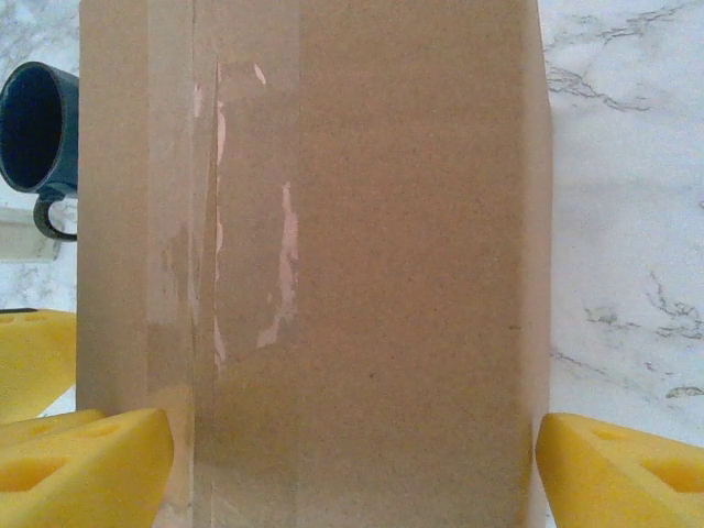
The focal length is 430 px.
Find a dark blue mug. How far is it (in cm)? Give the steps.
Location: (40, 94)
Opposite edges: (38, 227), (39, 62)
Apparent span = sqrt((39 - 38)^2 + (227 - 62)^2) = 165 px
True span ≈ 11.1 cm
Depth = focal length * true span / apparent span = 430 * 11.1 / 165 = 28.9 cm
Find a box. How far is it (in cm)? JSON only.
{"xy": [314, 248], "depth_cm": 9.4}
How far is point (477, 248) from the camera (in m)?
0.084
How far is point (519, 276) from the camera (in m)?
0.081
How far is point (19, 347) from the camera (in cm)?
17.6
